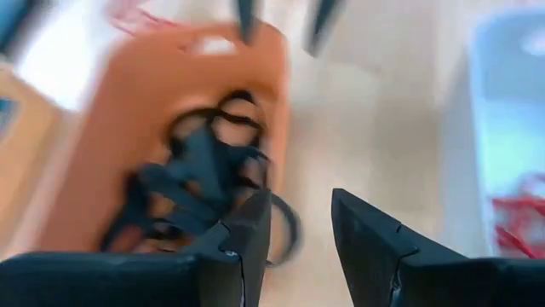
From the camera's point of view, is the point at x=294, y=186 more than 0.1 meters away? yes
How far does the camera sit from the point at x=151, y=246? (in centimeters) 21.4
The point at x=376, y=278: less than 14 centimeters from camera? yes
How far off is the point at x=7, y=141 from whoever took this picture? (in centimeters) 25.0
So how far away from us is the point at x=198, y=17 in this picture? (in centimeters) 31.9
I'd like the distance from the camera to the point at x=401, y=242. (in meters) 0.066
